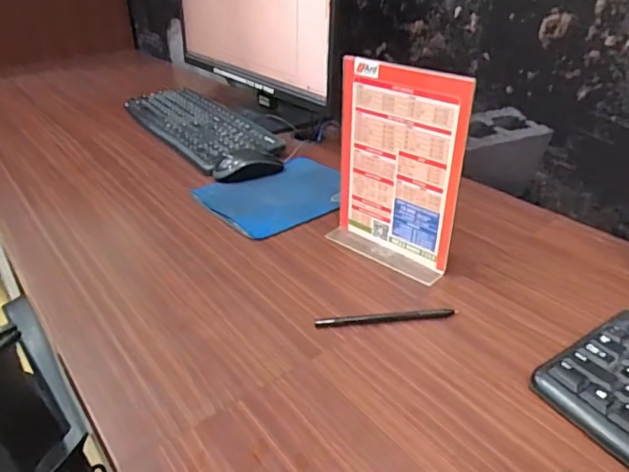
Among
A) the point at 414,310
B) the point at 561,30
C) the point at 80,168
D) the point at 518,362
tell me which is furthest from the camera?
the point at 80,168

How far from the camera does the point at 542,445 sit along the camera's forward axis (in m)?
0.372

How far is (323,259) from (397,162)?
0.139 metres

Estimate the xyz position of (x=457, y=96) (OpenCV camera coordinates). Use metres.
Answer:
(0.133, -0.129, 0.468)

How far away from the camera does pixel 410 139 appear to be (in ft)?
1.719

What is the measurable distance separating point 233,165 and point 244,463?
1.694ft

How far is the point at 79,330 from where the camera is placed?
1.574 feet

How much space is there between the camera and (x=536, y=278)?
21.85 inches

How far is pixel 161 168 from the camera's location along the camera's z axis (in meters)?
0.836

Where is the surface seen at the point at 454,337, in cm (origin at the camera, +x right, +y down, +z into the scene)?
(13.0, 9.4, 46.9)

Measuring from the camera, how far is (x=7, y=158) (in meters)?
0.907

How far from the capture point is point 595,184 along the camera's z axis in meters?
0.664

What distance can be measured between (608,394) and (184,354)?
0.348 metres

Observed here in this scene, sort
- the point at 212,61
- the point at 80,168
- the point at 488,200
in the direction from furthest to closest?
the point at 212,61 → the point at 80,168 → the point at 488,200

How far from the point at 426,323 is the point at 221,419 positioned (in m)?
0.212

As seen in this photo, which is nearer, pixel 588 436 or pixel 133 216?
pixel 588 436

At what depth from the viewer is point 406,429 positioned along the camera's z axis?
380mm

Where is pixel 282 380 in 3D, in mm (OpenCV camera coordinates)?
(-27, 122, 425)

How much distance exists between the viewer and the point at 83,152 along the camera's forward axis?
92.1 centimetres

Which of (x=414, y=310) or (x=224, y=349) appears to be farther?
(x=414, y=310)

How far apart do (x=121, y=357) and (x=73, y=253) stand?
8.63 inches

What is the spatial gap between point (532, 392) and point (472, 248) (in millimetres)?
238
